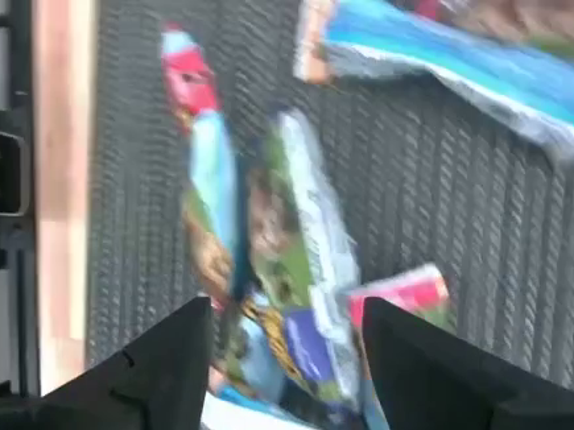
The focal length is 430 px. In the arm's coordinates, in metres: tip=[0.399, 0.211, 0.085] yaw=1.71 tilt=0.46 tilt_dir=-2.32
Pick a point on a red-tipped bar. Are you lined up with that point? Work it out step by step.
Red-tipped bar: pixel (199, 172)
Spot straight below the gripper: (320, 287)
Error right in the image ≈ -0.050 m
Error up in the image ≈ 0.046 m
Image right, in the arm's axes = (cos(yaw), sin(yaw)) = (cos(1.71), sin(1.71)) = (-0.139, 0.990)
Image up, in the arm's axes = (-sin(yaw), cos(yaw)) = (-0.990, -0.139)
Move = error right × image right + error up × image up = -0.050 × (-0.139, 0.990) + 0.046 × (-0.990, -0.139) = (-0.039, -0.056) m
Target = tip + move = (0.399, 0.211) + (-0.039, -0.056) = (0.360, 0.155) m
Distance to move = √((-0.039)² + (-0.056)²) = 0.068 m
Lined up (within 0.02 m)? 0.068 ≥ 0.02, so no
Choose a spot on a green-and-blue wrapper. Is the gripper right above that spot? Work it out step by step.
Green-and-blue wrapper: pixel (300, 285)
Spot straight below the gripper: (320, 287)
Error right in the image ≈ -0.008 m
Error up in the image ≈ 0.000 m
Image right, in the arm's axes = (cos(yaw), sin(yaw)) = (cos(1.71), sin(1.71)) = (-0.139, 0.990)
Image up, in the arm's axes = (-sin(yaw), cos(yaw)) = (-0.990, -0.139)
Move = error right × image right + error up × image up = -0.008 × (-0.139, 0.990) + 0.000 × (-0.990, -0.139) = (0.001, -0.008) m
Target = tip + move = (0.399, 0.211) + (0.001, -0.008) = (0.400, 0.203) m
Distance to move = √(0.001² + (-0.008)²) = 0.008 m
Lined up (within 0.02 m)? 0.008 < 0.02, so yes
